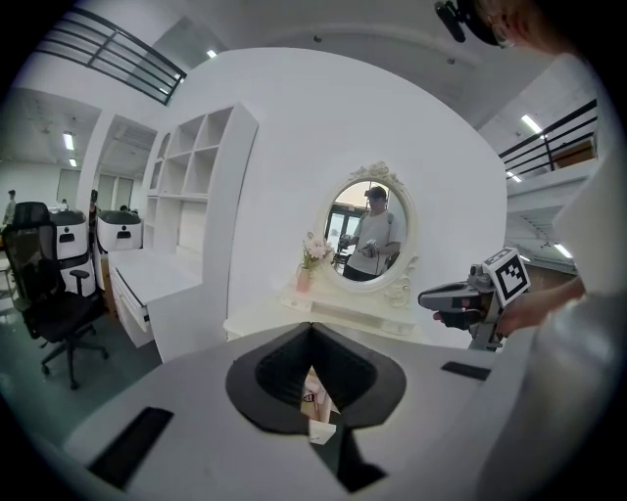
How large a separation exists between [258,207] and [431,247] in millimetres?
1087

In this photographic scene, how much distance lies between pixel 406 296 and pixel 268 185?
42.86 inches

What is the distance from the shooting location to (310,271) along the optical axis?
0.786 metres

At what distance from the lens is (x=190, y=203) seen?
3.444ft

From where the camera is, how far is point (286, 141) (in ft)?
2.770

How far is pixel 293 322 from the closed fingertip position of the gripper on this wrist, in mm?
658

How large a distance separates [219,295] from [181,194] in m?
0.760

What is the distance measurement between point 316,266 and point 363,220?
0.374 m

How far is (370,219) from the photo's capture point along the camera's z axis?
2.643 feet

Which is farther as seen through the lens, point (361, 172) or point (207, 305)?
point (207, 305)

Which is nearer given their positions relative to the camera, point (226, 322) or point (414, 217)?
point (226, 322)

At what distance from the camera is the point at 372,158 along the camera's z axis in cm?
74.1

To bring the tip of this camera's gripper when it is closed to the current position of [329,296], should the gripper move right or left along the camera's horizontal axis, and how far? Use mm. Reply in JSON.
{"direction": "right", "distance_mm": 81}

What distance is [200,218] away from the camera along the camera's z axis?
103.4 centimetres

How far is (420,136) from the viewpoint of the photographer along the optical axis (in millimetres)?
659

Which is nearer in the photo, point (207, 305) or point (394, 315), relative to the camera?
point (394, 315)

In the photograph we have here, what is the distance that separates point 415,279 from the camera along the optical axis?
0.747 meters

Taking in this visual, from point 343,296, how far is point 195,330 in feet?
3.260

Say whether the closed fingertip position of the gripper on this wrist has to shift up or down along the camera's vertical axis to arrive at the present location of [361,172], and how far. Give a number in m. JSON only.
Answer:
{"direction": "up", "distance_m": 0.481}

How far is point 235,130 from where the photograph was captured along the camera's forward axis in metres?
0.703

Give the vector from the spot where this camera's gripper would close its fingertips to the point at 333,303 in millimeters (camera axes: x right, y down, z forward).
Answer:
(97, 239, 673)

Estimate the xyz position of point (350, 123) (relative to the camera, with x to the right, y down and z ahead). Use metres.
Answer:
(0.224, -0.795, 0.745)

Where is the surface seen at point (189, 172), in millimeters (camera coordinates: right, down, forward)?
(-826, -519, 744)

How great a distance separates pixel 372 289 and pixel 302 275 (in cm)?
41.3

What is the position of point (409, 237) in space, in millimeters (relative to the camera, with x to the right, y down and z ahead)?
(525, -74, 732)
